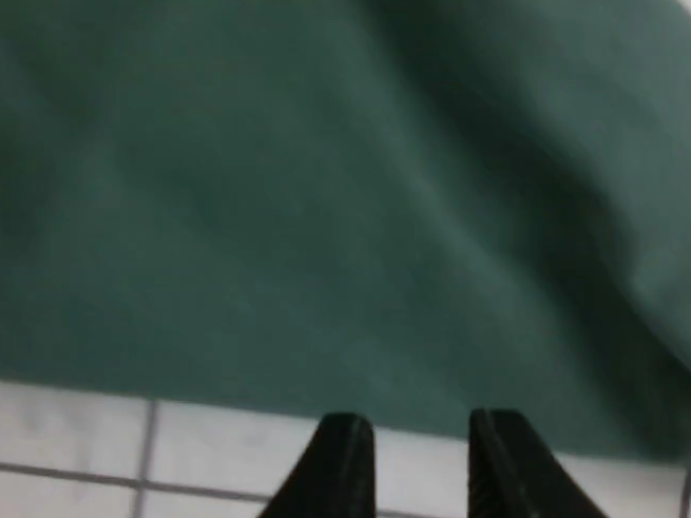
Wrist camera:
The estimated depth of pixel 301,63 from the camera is 233 mm.
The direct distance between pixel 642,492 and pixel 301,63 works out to 144 mm.
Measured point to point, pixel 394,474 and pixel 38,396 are 93 mm apart.
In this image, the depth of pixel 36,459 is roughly 250 mm.
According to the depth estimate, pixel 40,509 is 251 mm from the camera.
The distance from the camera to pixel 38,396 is 248 mm.
